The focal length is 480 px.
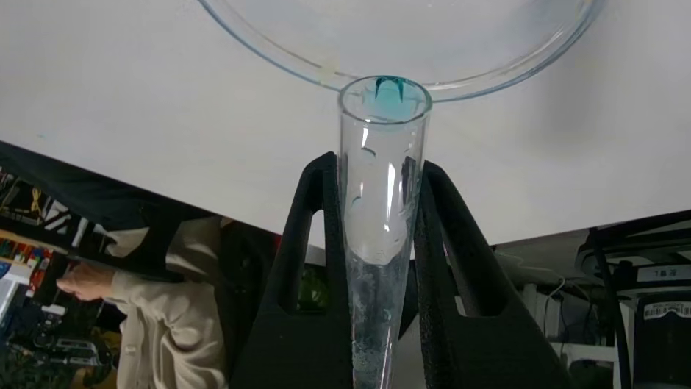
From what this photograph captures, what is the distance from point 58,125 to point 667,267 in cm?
44.8

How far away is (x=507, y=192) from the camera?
273mm

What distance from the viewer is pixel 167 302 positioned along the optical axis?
1028mm

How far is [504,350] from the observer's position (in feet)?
0.248

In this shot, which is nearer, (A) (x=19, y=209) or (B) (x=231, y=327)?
(B) (x=231, y=327)

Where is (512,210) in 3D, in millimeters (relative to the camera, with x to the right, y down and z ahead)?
(103, 10, 297)

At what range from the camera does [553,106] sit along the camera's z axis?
0.189 m

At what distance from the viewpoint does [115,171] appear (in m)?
0.442

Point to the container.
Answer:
(281, 44)

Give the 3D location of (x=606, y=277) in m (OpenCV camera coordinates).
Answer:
(0.194, 0.062, 0.357)

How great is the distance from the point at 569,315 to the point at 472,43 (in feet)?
10.809

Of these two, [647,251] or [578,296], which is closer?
[647,251]

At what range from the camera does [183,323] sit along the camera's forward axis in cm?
102.7

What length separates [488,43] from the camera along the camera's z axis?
16.5 cm

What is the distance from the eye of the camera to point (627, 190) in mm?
237

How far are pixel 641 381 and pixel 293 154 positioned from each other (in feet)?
0.917

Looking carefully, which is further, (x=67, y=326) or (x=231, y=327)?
(x=67, y=326)

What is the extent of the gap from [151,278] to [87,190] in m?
0.278
